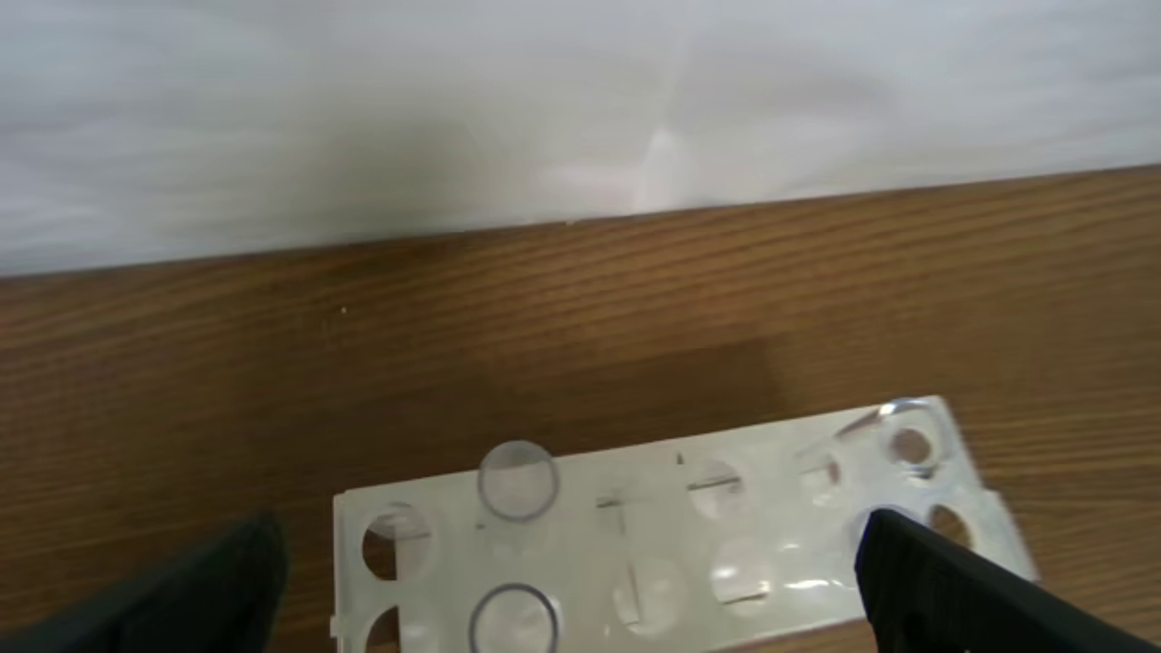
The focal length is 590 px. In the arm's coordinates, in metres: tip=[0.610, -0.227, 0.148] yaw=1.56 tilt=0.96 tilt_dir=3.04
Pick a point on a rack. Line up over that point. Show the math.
Rack: pixel (728, 543)
Where the gripper would land: (550, 577)
Gap right in the image ~ 0.048 m
Gap up in the image ~ 0.010 m
Image right, in the arm's axes = (cos(yaw), sin(yaw)) = (cos(1.56), sin(1.56)) = (0.011, 1.000)
Image up, in the arm's axes = (-sin(yaw), cos(yaw)) = (-1.000, 0.011)
Move = gap right * image right + gap up * image up = 0.048 * (0.011, 1.000) + 0.010 * (-1.000, 0.011) = (-0.009, 0.048) m
Goal = tip + move = (0.610, -0.227) + (-0.009, 0.048) = (0.601, -0.179) m
Length of the move = sqrt((-0.009)**2 + 0.048**2) = 0.049 m
Lined up to begin with (within 0.02 m)? 0.049 >= 0.02, so no
